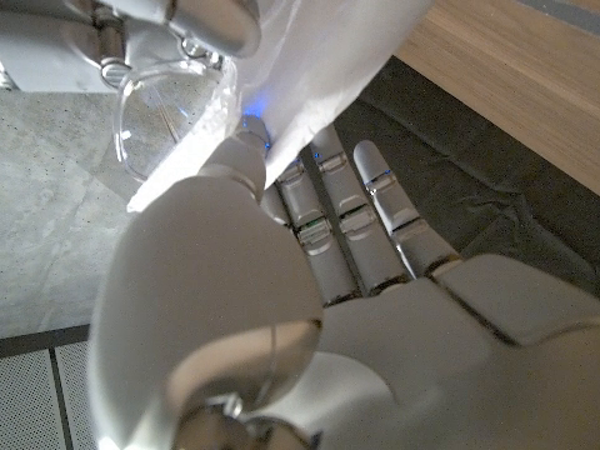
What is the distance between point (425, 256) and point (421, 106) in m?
0.49

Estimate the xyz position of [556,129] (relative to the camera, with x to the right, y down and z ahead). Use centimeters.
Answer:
(30.0, -10.2, 32.6)

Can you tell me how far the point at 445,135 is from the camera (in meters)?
0.48

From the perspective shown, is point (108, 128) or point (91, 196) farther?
point (91, 196)

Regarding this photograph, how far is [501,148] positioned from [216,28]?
0.48 m

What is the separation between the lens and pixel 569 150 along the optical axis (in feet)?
1.11

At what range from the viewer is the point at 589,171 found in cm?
34.3

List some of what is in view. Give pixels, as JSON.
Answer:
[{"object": "tissue", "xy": [326, 56]}, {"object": "clear lens", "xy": [164, 113]}]

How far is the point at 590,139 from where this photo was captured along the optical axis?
29.4cm

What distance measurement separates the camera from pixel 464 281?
0.225 feet

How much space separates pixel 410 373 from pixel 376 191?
0.09 meters

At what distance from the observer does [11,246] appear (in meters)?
0.85

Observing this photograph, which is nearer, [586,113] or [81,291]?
[586,113]

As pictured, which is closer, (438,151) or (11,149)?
(438,151)

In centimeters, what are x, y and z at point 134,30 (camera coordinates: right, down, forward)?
(-6.2, -6.6, 10.6)

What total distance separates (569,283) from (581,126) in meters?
0.20

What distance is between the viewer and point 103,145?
2.692ft

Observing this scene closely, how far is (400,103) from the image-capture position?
538 mm
